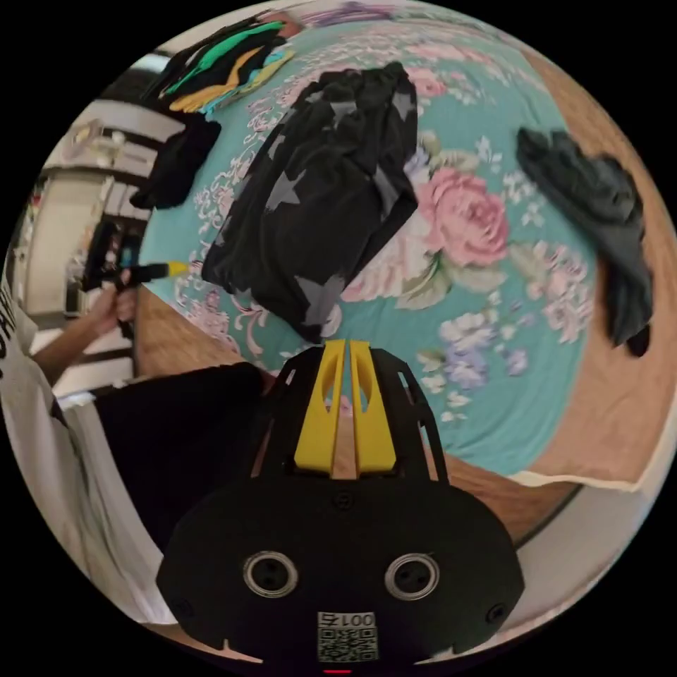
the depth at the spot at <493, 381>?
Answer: 18.7 centimeters
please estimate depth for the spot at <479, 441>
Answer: 19.3 centimeters
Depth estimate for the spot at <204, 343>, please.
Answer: 129.0 centimeters
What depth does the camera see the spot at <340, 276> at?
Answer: 23.6 centimeters
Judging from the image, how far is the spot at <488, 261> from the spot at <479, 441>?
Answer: 21.9 centimeters
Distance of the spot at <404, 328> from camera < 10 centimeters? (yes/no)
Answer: no
